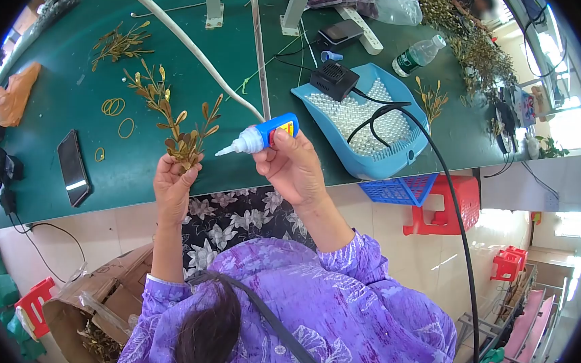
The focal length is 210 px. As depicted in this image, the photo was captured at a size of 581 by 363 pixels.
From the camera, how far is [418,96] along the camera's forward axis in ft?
1.528

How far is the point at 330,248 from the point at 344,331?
0.455 ft

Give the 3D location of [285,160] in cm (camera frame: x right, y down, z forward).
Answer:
(-0.7, -2.8, 27.2)

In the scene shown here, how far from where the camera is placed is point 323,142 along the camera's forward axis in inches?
15.51

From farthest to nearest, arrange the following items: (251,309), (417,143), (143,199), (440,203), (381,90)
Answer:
(440,203), (381,90), (417,143), (143,199), (251,309)

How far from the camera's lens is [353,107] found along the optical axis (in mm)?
401

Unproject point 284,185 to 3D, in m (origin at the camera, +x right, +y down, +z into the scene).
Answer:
(-0.008, 0.005, 0.271)

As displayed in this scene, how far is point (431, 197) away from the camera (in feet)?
4.825

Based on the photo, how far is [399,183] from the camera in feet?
2.938

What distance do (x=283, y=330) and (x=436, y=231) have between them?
144.5 cm

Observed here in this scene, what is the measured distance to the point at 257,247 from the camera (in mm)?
411

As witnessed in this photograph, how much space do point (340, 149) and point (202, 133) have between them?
233 mm

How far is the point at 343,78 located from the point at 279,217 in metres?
0.380

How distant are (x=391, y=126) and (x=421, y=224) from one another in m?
1.201

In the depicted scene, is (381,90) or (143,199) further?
(381,90)

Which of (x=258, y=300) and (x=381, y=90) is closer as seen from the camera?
(x=258, y=300)

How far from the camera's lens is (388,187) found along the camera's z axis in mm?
1029

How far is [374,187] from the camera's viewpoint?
1169mm

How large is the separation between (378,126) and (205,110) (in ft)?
1.133

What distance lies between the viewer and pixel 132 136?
0.318 metres

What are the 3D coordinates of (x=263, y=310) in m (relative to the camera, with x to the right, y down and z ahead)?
(-0.033, 0.156, 0.217)

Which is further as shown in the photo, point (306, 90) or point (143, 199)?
point (306, 90)

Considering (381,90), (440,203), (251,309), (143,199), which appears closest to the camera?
(251,309)
